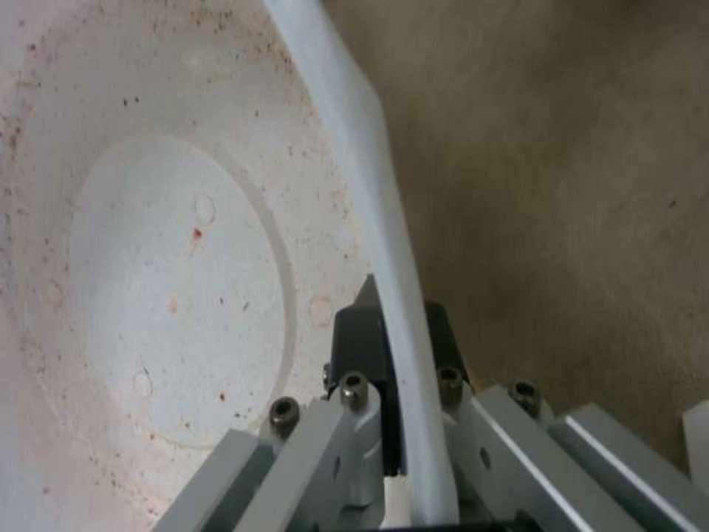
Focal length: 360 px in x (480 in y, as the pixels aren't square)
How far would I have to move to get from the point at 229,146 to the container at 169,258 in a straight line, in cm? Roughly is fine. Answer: 5 cm
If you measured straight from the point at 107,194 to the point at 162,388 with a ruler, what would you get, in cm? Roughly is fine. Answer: 7 cm
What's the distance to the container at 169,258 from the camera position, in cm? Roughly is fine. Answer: 16 cm
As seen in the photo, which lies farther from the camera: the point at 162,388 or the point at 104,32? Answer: the point at 162,388
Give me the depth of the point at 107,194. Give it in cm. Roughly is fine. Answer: 16 cm
